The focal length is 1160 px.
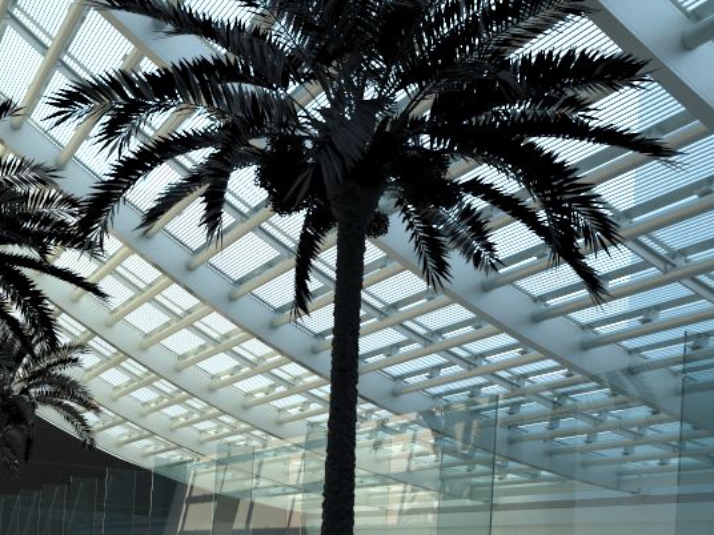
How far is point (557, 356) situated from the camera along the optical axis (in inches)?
697

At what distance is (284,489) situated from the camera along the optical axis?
539 inches

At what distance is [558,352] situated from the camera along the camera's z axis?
17.7 metres

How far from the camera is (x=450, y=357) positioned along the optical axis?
20547mm

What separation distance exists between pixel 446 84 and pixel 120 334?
742 inches

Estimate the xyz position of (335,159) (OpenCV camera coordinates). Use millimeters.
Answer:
(-155, -719, 8359)

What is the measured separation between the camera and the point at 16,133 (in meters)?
21.0

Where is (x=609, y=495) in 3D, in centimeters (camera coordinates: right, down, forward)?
(182, 162, 827)

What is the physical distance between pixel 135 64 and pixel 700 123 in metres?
8.10

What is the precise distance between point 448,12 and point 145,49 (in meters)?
6.52

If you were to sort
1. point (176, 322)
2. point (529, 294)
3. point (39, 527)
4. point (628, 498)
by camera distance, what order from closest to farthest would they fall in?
point (628, 498) < point (529, 294) < point (176, 322) < point (39, 527)

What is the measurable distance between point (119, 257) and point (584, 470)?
16025 millimetres

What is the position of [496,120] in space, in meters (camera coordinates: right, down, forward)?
(1.13, -1.16, 10.07)

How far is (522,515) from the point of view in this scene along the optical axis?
9.18 meters

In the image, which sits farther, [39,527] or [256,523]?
[39,527]

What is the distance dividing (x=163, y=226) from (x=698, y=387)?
1492 cm

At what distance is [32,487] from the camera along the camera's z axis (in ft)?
124

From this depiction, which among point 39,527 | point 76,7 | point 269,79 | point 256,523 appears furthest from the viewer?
point 39,527

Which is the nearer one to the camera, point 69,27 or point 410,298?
point 69,27

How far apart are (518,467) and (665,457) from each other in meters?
1.74

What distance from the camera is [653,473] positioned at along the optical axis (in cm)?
791

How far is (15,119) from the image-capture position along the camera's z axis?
20676 mm
